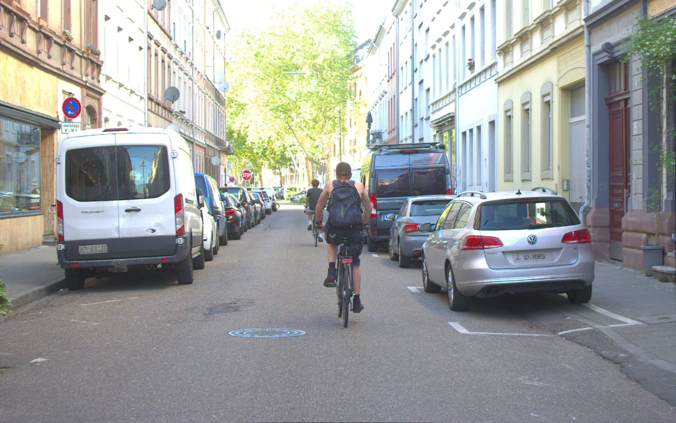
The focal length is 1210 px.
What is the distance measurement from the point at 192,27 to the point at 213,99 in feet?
42.2

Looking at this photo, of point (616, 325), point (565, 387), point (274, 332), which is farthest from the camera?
point (616, 325)

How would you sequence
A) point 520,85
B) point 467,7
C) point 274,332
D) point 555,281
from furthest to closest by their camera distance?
point 467,7 → point 520,85 → point 555,281 → point 274,332

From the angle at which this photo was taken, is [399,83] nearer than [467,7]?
No

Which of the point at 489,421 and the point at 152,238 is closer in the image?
the point at 489,421

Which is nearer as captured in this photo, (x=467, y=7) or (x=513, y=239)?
(x=513, y=239)

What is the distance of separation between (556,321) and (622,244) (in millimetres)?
9185

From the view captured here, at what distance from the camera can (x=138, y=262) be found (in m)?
18.3

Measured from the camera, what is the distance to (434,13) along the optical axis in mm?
55018

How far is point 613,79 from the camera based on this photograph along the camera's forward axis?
902 inches

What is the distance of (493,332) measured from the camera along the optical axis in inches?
519

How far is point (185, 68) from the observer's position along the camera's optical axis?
2339 inches

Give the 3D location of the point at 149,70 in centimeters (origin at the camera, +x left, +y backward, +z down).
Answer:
(719, -4646, -524)

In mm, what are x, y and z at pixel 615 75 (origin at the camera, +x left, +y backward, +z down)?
(-5301, -22895, -2488)

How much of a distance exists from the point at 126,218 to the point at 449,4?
32829 millimetres

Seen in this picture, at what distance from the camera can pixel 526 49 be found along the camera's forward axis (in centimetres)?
3197

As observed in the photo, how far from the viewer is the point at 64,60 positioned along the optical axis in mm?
30577

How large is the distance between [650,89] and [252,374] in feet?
40.8

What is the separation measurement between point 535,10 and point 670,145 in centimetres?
1199

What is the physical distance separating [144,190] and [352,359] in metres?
8.47

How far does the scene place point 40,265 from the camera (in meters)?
22.3

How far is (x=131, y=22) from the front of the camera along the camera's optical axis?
1625 inches

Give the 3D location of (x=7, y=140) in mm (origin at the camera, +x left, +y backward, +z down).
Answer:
(6670, -24484, -1339)
